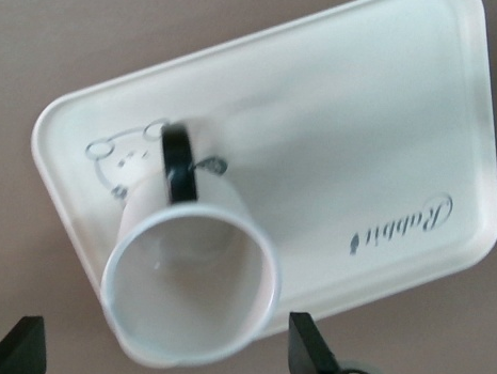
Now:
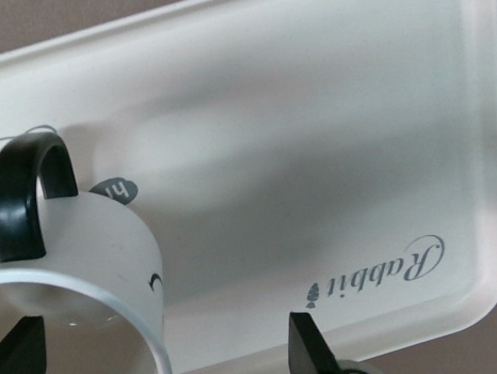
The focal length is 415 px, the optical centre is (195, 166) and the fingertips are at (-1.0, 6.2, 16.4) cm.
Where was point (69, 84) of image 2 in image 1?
[182, 90]
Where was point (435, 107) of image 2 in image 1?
[441, 97]
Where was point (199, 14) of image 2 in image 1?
[275, 38]
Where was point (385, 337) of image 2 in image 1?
[410, 275]
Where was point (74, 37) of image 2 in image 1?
[190, 57]
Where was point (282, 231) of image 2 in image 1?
[331, 194]
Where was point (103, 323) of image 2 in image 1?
[208, 263]
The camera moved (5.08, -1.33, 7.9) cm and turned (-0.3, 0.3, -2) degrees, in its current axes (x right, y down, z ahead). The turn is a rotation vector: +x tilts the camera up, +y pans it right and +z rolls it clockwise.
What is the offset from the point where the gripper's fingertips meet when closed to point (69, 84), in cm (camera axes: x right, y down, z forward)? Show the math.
Same point in image 1: (182, 90)
Lens distortion: small
Corrected for the turn = (182, 90) rotated by (0.3, -0.3, 2) degrees = (183, 87)
Shift in x = 183 - 69 = 114 px
Pixels from centre = 183 - 195 = -12 px
Depth = (focal length * move right - pixels from centre * move ahead) / shift = (415 * 5.08 - (-12) * 7.9) / 114 = (2108.2 - (-94.8)) / 114 = 2203 / 114 = 19.3 cm
Right of the camera = (x - centre x) * depth / focal length = (69 - 195) * 19.3 / 415 = -5.9 cm
Down from the camera = (y - centre y) * depth / focal length = (84 - 166) * 19.3 / 415 = -3.8 cm
Offset = (right, down, depth) - fingertips = (-5.9, -3.8, 19.3) - (-1.0, 6.2, 16.4) = (-4.9, -10.0, 2.9) cm
Between the fingers? no
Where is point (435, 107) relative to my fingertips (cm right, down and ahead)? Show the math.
Same point in image 1: (441, 97)
Lens distortion: small
Corrected for the turn = (441, 97) rotated by (0.3, -0.3, 2) degrees = (441, 104)
Shift in x = 441 - 435 = 6 px, too small to triangulate
Depth: about 21.2 cm
Right of the camera: about 12.4 cm
Down from the camera: about -3.1 cm
Offset = (right, down, depth) - fingertips = (12.4, -3.1, 21.2) - (-1.0, 6.2, 16.4) = (13.4, -9.3, 4.8) cm
Between the fingers? no
